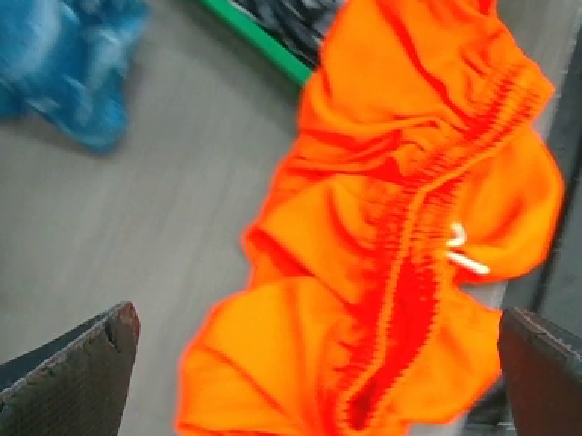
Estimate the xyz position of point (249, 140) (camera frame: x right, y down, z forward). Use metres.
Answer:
(-0.034, -0.064, 0.502)

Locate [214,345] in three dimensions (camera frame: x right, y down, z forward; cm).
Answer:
(-5.1, 8.6, 40.1)

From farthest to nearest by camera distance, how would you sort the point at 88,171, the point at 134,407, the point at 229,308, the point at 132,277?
the point at 88,171, the point at 132,277, the point at 134,407, the point at 229,308

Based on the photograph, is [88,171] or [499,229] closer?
[499,229]

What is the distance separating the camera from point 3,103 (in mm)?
528

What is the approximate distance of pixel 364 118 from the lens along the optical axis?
42.6 cm

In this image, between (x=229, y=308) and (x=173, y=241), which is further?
(x=173, y=241)

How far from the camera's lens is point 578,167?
462 mm

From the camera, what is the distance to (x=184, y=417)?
382mm

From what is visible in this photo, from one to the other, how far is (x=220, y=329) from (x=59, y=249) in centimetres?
17.2

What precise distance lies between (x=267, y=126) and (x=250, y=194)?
0.200 ft

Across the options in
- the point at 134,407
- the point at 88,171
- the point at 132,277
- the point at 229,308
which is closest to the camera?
the point at 229,308

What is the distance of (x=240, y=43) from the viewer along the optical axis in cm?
53.1

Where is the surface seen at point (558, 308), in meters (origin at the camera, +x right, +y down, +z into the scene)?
(0.200, 0.067, 0.427)

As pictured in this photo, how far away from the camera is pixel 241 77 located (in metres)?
0.52

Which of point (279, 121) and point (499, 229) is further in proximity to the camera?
point (279, 121)

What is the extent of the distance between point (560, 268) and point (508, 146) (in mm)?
101

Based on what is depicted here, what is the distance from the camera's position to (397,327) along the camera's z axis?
1.202 ft

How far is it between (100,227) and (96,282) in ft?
0.15

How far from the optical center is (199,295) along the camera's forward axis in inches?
18.39

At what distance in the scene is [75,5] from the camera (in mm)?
406

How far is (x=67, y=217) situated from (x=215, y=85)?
0.17 metres

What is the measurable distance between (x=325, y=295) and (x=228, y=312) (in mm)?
68
